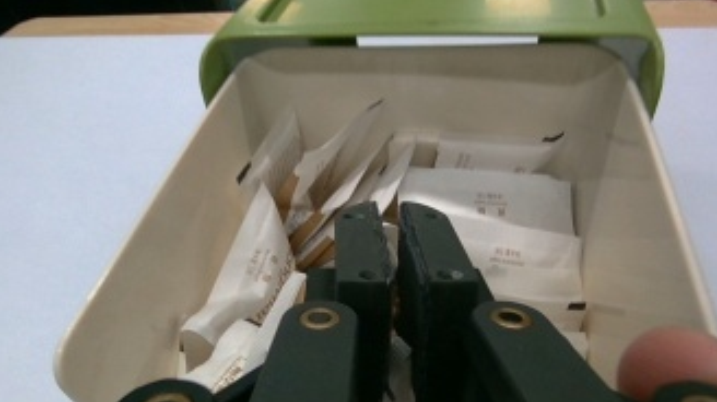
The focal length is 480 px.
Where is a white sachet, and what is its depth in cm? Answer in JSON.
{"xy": [259, 267], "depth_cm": 16.4}
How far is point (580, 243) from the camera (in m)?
0.167
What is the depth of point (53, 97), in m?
0.425
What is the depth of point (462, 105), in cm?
17.9
